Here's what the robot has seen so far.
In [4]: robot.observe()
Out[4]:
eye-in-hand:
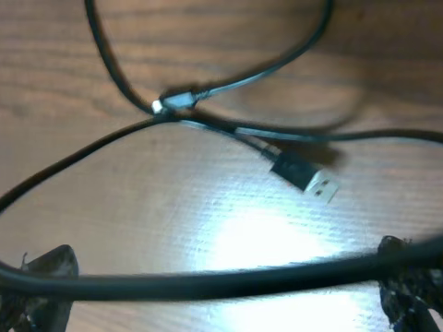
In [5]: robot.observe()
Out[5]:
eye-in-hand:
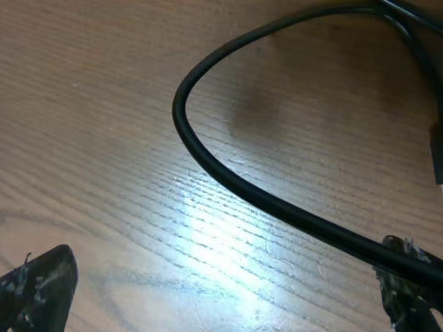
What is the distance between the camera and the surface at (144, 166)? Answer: 0.188 metres.
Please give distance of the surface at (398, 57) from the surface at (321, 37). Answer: 0.037 metres.
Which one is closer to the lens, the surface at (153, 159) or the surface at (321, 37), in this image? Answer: The surface at (321, 37).
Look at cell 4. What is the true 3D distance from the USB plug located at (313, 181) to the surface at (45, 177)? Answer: 0.202 metres.
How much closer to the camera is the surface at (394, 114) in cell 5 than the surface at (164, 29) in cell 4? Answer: 0.030 metres.
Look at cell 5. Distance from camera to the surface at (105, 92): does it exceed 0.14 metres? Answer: Yes.
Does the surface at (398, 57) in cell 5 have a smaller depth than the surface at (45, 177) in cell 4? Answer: Yes.
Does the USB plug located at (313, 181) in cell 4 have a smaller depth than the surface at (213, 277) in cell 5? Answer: Yes.
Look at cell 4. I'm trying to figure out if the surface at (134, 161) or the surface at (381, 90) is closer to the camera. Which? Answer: The surface at (381, 90).
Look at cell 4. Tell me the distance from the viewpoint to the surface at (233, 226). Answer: 0.187 metres.
